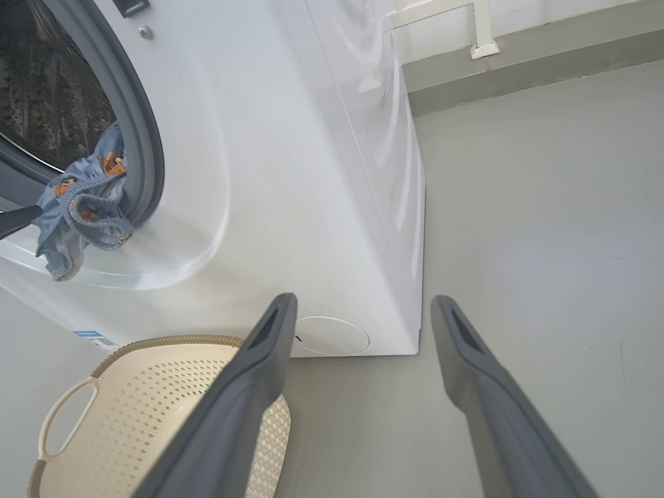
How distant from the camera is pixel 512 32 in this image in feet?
2.688

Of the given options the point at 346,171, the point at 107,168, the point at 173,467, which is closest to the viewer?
the point at 173,467

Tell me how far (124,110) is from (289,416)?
382 mm

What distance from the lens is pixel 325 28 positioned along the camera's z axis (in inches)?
9.00

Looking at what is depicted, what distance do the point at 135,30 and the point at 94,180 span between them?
0.162 metres

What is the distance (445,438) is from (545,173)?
46.2 cm

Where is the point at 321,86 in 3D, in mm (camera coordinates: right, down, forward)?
(-6, -108, 222)

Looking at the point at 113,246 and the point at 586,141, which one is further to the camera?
the point at 586,141

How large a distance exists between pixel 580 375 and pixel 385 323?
0.221 meters

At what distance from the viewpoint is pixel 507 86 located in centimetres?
75.4

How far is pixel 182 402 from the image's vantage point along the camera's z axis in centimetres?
55.1

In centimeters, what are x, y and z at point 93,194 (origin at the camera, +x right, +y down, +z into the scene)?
(-21.9, -5.1, 32.0)

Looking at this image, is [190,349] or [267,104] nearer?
[267,104]

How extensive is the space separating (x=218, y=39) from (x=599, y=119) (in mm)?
705

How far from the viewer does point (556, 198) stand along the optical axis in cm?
51.9

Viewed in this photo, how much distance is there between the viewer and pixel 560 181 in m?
0.537

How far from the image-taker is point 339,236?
0.289 metres

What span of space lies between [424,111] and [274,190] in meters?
0.710

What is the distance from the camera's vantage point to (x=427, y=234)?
57.9 cm

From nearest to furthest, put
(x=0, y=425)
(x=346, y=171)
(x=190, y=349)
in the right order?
(x=346, y=171) < (x=190, y=349) < (x=0, y=425)

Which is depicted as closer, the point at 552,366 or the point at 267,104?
the point at 267,104

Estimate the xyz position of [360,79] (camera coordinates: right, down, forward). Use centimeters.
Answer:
(2.6, -15.0, 29.4)

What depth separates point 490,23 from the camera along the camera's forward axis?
808mm
